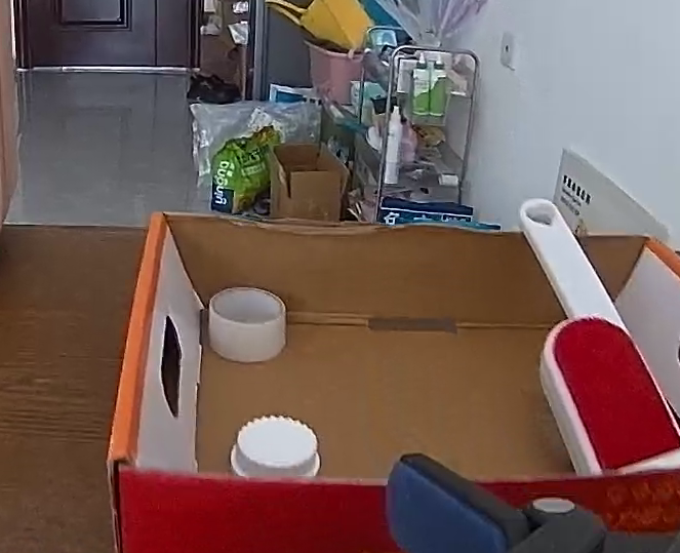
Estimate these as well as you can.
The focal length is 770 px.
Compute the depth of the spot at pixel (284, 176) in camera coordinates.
In this image, the depth of the spot at pixel (284, 176) is roughly 2290 millimeters.
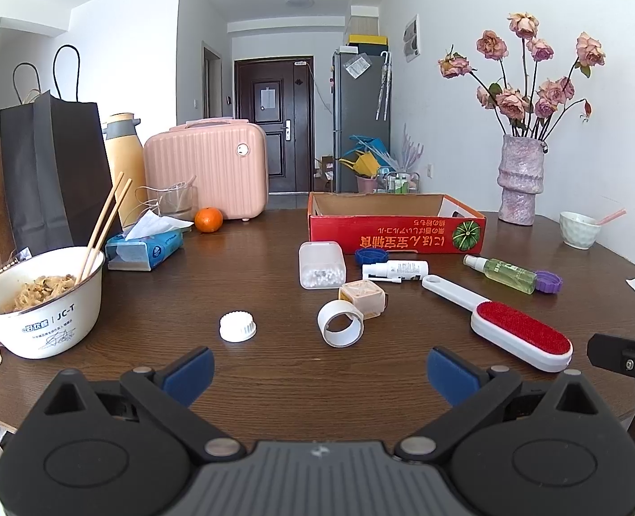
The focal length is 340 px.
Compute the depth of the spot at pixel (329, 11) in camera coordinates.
In this image, the depth of the spot at pixel (329, 11) is roughly 3684 millimeters.
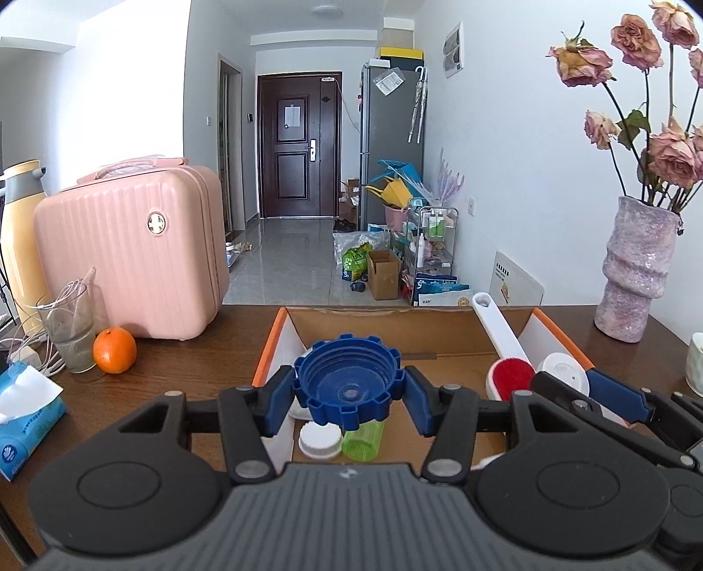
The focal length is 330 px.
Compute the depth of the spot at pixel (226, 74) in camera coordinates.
In this image, the depth of the spot at pixel (226, 74) is roughly 2999 millimeters.
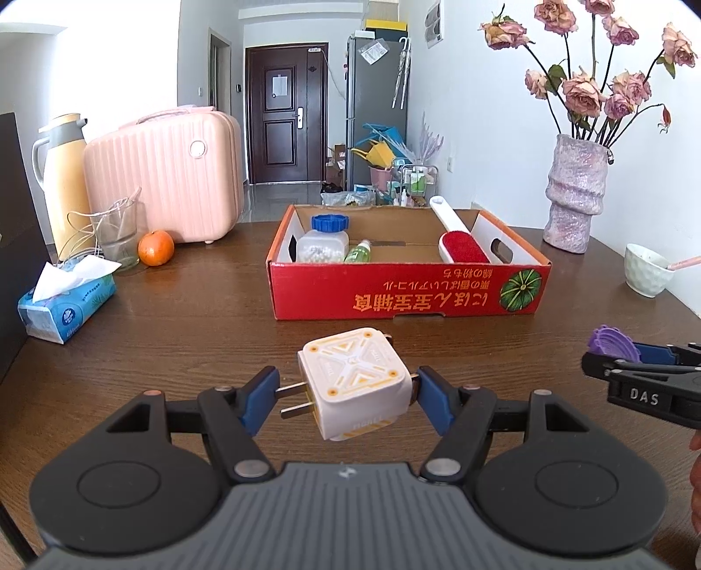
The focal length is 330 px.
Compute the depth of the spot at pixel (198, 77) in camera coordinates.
In this image, the depth of the spot at pixel (198, 77) is roughly 2453 millimeters.
